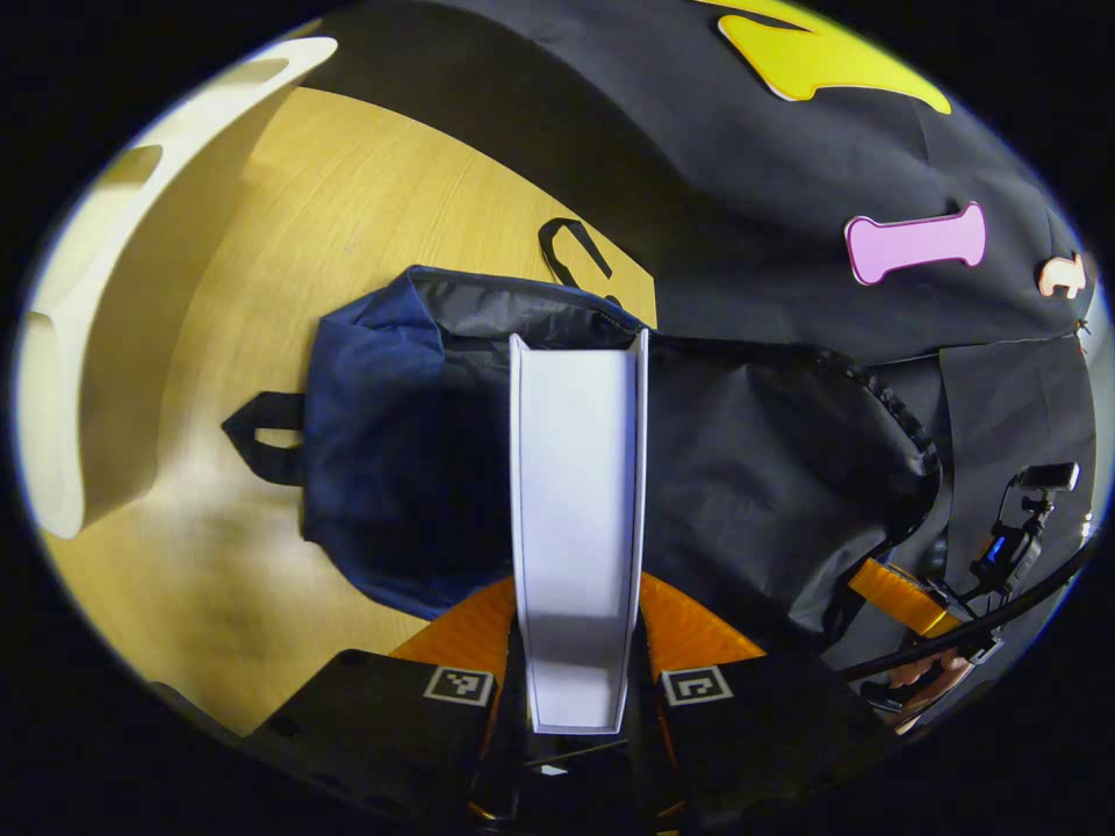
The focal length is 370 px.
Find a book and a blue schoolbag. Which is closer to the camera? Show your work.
Book: at (577, 501), depth ≈ 10.1 cm
Blue schoolbag: at (390, 453), depth ≈ 23.7 cm
Compare the depths: 10.1 < 23.7
Answer: book
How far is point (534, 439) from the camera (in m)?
0.102
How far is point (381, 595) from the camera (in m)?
0.215
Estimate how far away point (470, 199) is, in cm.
31.4
